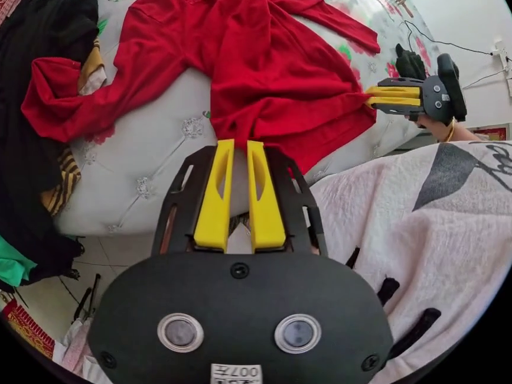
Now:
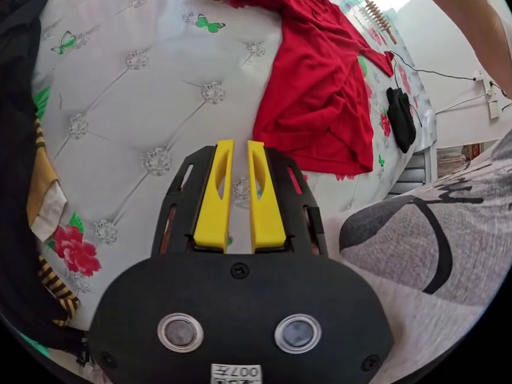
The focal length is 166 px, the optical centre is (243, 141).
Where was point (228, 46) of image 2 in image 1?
hidden
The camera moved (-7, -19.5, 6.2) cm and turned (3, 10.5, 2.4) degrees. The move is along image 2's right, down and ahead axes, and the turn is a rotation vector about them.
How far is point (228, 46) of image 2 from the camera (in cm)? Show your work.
Match in image 1: hidden, so can't triangulate
Depth by eye ≈ 29.2 cm
